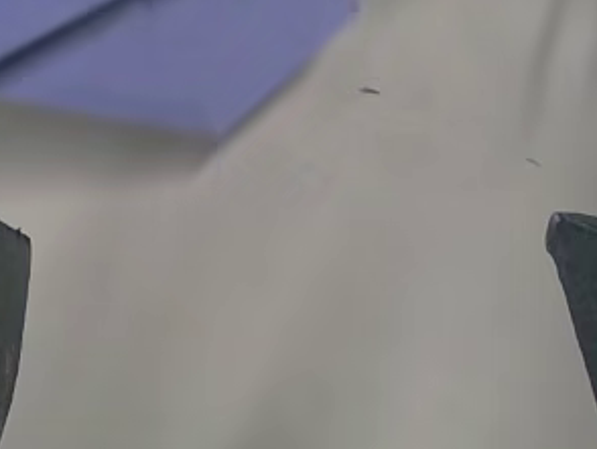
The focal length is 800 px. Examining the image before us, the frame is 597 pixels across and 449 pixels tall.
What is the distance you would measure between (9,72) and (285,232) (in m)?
0.09

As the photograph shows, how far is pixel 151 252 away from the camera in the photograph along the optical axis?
217 mm

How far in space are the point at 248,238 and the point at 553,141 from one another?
118 millimetres

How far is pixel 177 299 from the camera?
0.691 feet

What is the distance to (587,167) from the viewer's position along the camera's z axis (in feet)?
0.91

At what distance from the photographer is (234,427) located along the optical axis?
19.5cm

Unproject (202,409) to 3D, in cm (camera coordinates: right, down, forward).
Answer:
(-2.4, 4.5, 19.6)

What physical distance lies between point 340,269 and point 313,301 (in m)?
0.01

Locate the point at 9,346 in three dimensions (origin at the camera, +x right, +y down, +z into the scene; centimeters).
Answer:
(-3.3, 1.4, 9.0)

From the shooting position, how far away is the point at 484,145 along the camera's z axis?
0.892ft

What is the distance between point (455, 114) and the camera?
0.908 ft

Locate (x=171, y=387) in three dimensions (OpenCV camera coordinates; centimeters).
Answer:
(-3.1, 4.0, 19.7)

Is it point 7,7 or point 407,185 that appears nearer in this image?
point 7,7

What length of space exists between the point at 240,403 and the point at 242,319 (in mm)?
23

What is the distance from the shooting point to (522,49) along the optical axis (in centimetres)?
30.5

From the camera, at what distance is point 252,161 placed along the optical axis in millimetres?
243

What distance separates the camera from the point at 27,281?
0.10 meters

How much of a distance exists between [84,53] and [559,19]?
207 mm
